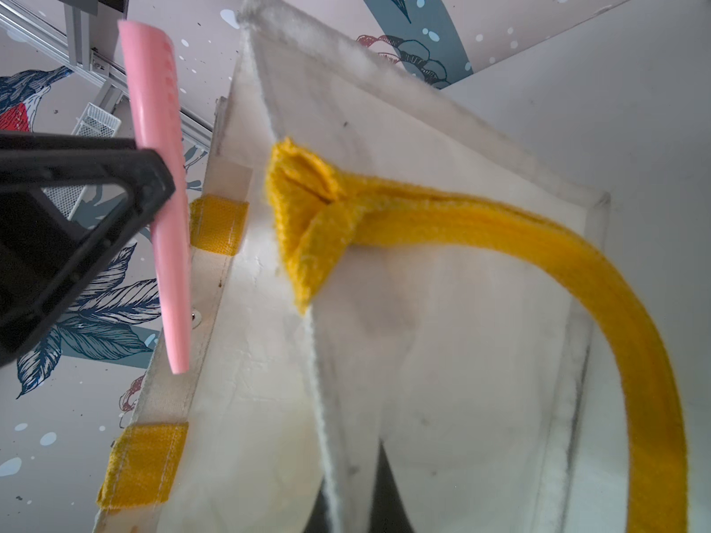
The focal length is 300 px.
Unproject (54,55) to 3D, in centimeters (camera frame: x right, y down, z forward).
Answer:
(-62.7, -41.0, 61.3)

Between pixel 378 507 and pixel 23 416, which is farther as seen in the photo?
pixel 23 416

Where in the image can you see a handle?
[526,231]

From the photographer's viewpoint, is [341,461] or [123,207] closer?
[341,461]

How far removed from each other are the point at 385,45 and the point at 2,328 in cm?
50.7

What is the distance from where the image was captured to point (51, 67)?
0.618 metres

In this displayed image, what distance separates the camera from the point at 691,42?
23.0 cm

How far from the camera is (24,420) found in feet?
1.897

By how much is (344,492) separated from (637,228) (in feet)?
0.856

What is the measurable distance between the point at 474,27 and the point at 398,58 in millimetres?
113

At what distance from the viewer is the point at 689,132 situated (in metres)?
0.212

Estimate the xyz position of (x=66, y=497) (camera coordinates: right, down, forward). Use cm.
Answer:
(-59.7, 44.4, 61.6)

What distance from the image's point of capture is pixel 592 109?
266 millimetres

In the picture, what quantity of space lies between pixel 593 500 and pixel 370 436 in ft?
0.641

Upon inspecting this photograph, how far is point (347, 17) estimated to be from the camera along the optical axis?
0.429 metres

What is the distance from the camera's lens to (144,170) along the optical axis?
0.095 m

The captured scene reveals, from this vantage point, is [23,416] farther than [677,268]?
Yes

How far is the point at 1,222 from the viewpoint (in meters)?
0.086
